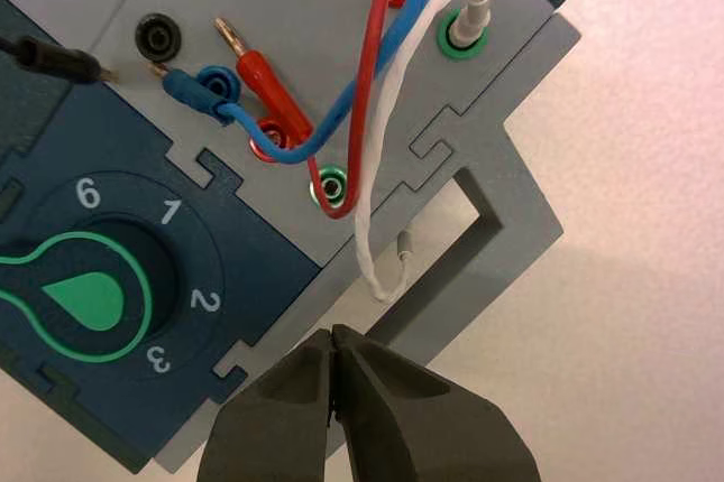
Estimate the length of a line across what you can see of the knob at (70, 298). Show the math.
Real size ≈ 4.0 cm
Edges: (56, 235), (85, 361)
Apparent size = sqrt((85 - 56)^2 + (361 - 235)^2) = 129 px
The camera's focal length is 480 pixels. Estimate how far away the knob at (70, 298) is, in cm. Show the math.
Distance = focal length * real size / apparent size = 480 * 4.0 / 129 = 14.9 cm
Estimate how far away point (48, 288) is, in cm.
14.4
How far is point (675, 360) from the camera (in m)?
0.235
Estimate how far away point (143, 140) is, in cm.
15.2
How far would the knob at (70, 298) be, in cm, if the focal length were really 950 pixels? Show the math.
Distance = focal length * real size / apparent size = 950 * 4.0 / 129 = 29.5 cm
